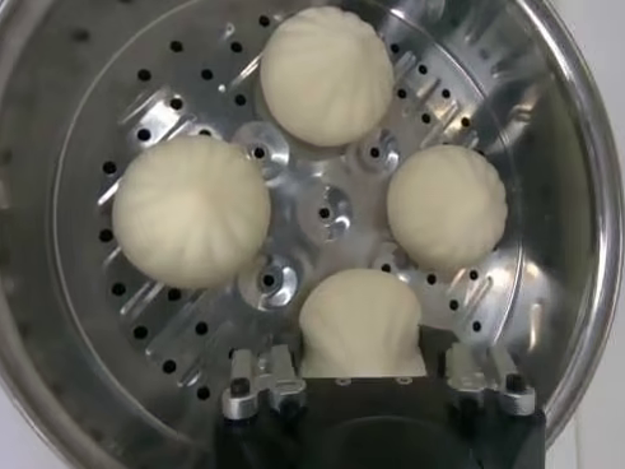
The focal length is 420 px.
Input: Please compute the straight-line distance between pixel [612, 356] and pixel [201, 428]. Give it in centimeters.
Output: 38.5 centimeters.
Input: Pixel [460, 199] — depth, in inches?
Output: 8.7 inches.
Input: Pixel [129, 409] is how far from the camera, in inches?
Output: 8.3 inches.
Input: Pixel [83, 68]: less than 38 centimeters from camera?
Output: Yes.
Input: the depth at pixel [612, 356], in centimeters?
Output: 38.5 centimeters.
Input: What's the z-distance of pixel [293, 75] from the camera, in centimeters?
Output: 21.7 centimeters.
